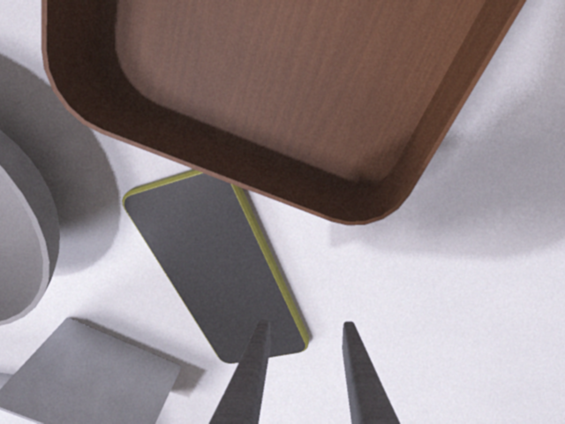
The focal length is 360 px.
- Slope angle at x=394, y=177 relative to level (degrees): 90
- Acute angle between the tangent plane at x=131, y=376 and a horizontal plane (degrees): 90
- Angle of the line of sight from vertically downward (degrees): 30
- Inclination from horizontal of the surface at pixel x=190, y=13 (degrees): 0
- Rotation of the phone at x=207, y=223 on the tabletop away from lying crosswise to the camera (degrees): 69
